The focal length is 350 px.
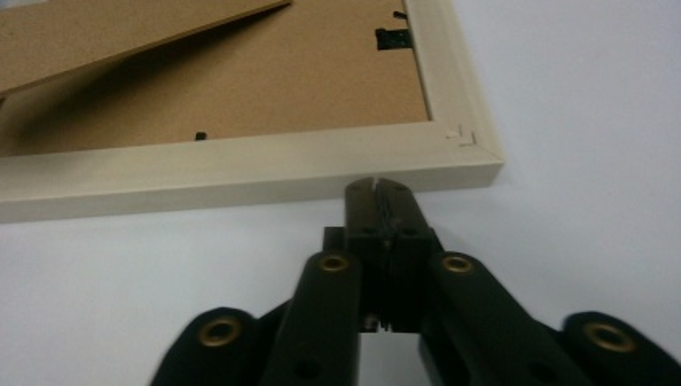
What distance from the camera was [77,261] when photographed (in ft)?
0.47

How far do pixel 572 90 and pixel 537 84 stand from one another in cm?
1.7

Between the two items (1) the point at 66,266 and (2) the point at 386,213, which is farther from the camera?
(1) the point at 66,266

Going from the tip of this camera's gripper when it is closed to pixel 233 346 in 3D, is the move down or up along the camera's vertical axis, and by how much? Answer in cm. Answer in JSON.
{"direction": "down", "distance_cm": 1.7}

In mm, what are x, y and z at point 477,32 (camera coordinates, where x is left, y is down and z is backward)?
(-77, -89, -195)

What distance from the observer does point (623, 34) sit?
188 mm

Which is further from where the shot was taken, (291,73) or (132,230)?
(291,73)

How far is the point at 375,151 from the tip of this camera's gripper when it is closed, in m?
0.04

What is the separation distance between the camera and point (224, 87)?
6.63 inches

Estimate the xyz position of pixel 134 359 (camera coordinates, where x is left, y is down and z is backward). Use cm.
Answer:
(7.4, 6.0, -12.4)

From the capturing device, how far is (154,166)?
144 millimetres

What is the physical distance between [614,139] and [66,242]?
9.65 inches

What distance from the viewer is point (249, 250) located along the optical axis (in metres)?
0.14

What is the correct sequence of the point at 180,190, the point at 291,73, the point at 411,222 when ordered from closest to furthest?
the point at 411,222, the point at 180,190, the point at 291,73

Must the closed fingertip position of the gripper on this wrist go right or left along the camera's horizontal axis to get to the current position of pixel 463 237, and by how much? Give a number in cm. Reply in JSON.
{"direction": "right", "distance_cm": 4.0}

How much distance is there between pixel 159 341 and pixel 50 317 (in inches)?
1.82

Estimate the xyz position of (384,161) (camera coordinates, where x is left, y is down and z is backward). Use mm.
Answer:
(-18, -12, -138)

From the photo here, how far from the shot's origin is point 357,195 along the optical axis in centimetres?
9.7

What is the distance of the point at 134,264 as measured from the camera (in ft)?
0.46

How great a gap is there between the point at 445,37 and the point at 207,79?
0.12 meters

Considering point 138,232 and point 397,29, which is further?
point 397,29

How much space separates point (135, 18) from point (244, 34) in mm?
51

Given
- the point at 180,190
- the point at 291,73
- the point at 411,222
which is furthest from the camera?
the point at 291,73

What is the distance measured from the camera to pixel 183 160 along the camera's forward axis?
0.475ft

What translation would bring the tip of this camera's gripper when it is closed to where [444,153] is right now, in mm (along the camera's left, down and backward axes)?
(-32, -22, -24)

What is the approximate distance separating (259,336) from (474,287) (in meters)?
0.04

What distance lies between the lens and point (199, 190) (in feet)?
0.46
